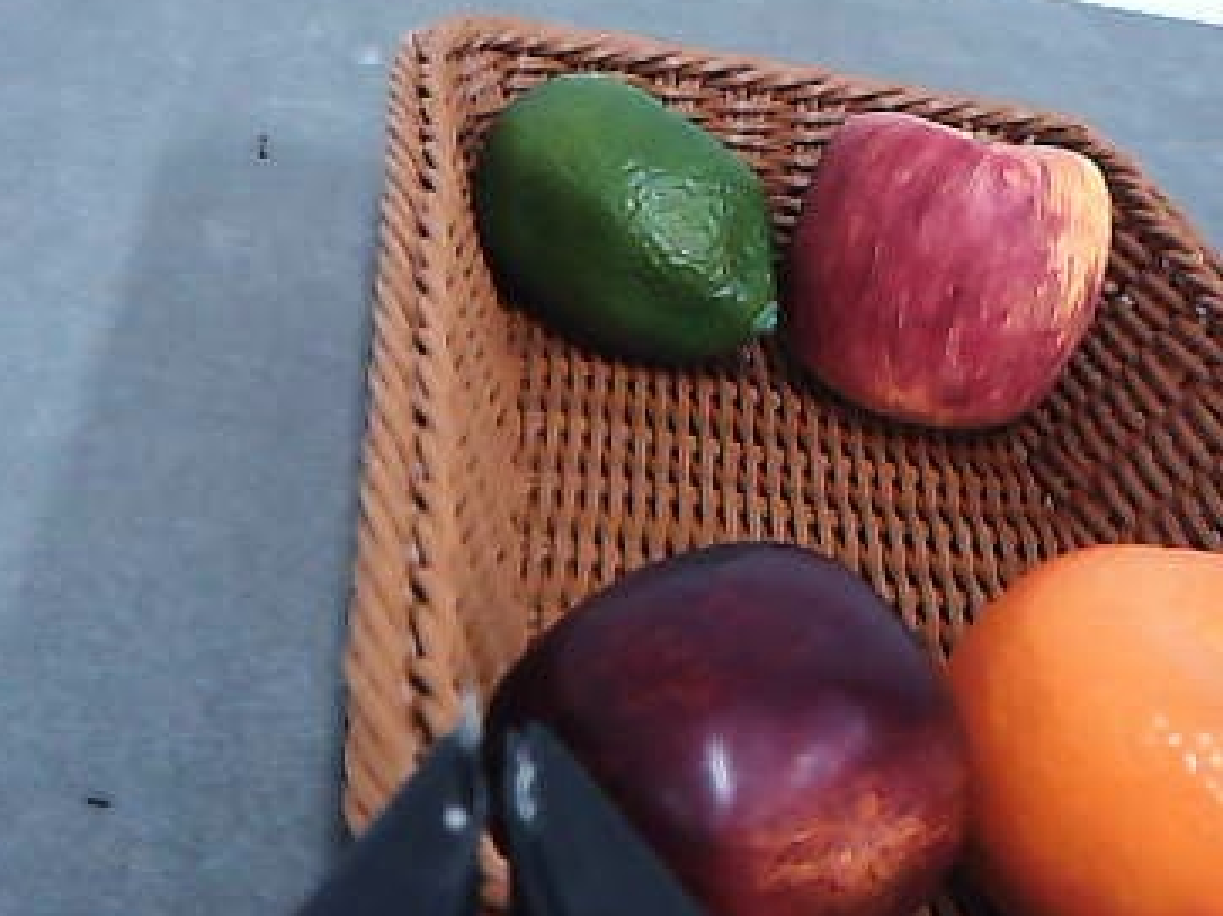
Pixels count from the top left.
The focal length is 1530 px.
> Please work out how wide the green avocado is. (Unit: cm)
Just about 5.8 centimeters.
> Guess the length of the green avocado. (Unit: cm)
Maybe 8.1 centimeters.
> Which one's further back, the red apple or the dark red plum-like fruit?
The red apple.
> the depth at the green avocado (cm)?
It's 34.7 centimeters away.
